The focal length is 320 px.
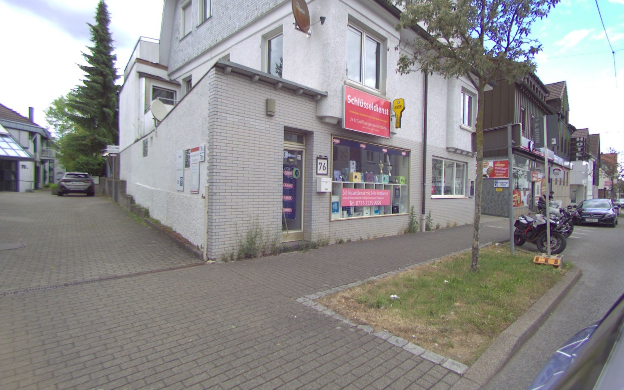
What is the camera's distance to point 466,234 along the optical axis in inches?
413

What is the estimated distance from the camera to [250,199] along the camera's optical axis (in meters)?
6.31

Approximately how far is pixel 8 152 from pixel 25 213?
56.0 feet

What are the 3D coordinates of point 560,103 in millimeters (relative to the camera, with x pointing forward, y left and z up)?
(29320, -22930, 7690)

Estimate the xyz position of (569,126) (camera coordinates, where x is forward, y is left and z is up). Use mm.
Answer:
(31369, -25426, 6029)

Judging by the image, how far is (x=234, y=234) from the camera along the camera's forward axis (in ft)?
19.8

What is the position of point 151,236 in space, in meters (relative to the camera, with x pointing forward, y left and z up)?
(7.90, 3.83, -1.06)

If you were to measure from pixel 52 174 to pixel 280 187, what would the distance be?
181 ft

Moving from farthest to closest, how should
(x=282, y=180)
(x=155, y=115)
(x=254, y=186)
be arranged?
1. (x=155, y=115)
2. (x=282, y=180)
3. (x=254, y=186)

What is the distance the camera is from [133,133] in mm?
13215

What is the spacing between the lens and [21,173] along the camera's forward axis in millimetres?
27229

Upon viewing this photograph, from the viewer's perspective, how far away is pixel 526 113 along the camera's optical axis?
20652 mm

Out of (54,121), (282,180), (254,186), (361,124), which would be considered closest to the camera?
(254,186)

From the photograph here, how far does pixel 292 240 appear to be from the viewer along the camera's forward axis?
7.33 meters

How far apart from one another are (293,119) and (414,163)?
213 inches

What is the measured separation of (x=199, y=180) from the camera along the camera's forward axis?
632 cm

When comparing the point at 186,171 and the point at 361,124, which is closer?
the point at 186,171

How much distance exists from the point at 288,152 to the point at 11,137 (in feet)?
98.3

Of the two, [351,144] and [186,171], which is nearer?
[186,171]

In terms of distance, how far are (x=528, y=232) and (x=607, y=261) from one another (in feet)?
6.58

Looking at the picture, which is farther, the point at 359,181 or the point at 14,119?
the point at 14,119

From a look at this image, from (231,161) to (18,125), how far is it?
30.9 meters

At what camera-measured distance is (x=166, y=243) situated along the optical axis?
23.6 ft
